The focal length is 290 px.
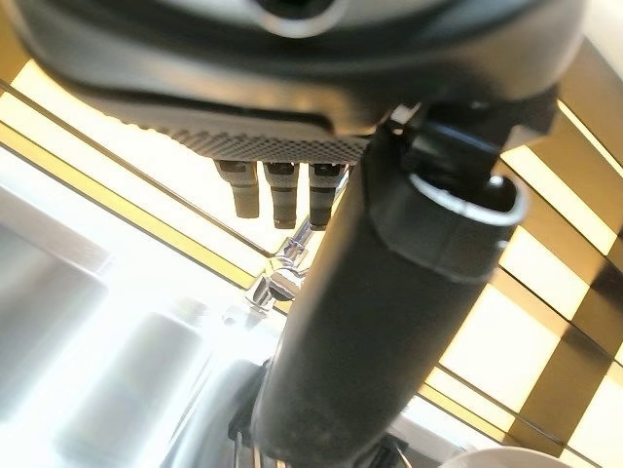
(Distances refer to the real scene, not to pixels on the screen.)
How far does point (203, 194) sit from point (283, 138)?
483 mm

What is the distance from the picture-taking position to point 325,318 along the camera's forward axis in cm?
6.5

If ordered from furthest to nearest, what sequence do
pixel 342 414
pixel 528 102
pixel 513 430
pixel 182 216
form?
pixel 513 430
pixel 182 216
pixel 342 414
pixel 528 102

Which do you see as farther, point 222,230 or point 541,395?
point 541,395

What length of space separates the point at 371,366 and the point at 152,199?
0.52 meters

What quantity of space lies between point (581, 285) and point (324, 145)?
3.113 feet

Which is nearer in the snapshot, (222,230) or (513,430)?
(222,230)

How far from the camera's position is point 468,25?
0.131ft

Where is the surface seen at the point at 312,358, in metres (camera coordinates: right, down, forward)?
(-0.003, 0.026, 0.071)

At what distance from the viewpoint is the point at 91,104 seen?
0.170ft

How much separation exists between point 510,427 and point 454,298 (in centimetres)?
90.3

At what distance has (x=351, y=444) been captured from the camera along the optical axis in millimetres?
78

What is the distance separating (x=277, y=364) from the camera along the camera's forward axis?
84mm

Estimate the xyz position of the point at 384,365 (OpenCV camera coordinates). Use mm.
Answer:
(12, 25, 64)

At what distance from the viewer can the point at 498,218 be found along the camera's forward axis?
5.1 cm

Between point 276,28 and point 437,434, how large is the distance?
52.7cm

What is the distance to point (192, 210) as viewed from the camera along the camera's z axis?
0.50 meters

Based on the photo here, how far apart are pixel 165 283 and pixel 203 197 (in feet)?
0.67

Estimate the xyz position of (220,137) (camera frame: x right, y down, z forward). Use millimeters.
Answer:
(-24, -25, 67)

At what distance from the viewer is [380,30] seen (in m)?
0.04

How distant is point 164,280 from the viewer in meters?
0.34

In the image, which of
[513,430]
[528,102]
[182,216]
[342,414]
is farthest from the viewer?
[513,430]
